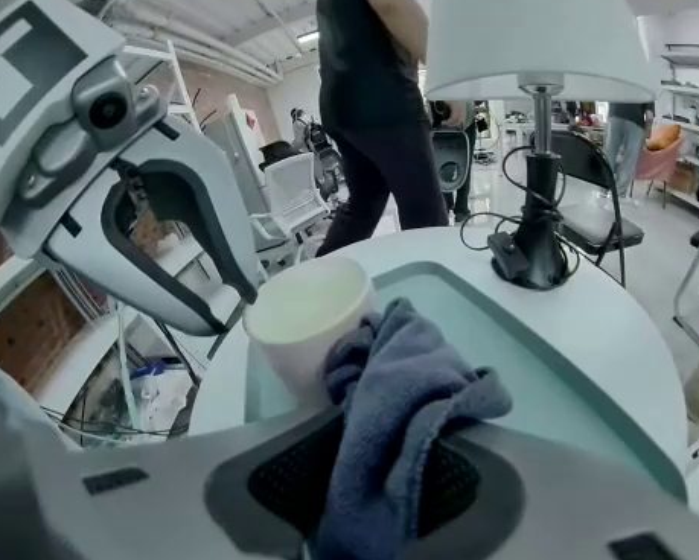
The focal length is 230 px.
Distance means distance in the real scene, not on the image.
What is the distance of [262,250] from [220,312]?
101.8 cm

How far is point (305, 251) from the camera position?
6.597 ft

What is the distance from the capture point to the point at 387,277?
27.8 centimetres

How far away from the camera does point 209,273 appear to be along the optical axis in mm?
1962

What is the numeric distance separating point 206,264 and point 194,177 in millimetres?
2220

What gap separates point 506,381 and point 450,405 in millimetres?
118

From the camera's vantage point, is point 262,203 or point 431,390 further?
point 262,203

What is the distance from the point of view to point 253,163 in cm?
199.0

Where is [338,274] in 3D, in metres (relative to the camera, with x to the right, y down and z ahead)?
(-0.007, -0.003, 0.148)

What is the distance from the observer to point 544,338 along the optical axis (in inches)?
5.53

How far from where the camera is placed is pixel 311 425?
3.17 inches

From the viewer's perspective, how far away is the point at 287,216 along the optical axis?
1.63 metres

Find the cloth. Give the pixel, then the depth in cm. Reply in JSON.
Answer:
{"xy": [402, 384], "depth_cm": 8.1}

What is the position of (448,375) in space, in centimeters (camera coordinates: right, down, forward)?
(3.8, 3.6, 7.9)

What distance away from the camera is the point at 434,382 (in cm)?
7.6

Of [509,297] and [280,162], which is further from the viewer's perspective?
[280,162]

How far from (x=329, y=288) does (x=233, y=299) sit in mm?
1611

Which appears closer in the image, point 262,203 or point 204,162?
point 204,162
